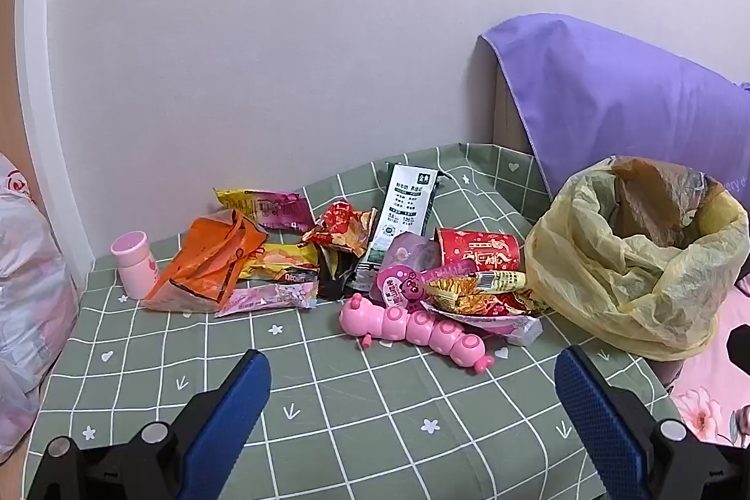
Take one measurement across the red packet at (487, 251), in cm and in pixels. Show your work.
Actual span: about 8.6 cm
Edges: (440, 247), (520, 255)
Span in pixels = sqrt((520 - 440)^2 + (255 - 247)^2) = 80 px
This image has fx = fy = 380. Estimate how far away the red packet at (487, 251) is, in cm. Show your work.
Depth = focal length * actual span / span in pixels = 380 * 8.6 / 80 = 40.9 cm
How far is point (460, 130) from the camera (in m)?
0.549
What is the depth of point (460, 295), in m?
0.349
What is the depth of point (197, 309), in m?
0.356
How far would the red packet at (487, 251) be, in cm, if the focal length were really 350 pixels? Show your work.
Depth = focal length * actual span / span in pixels = 350 * 8.6 / 80 = 37.6 cm
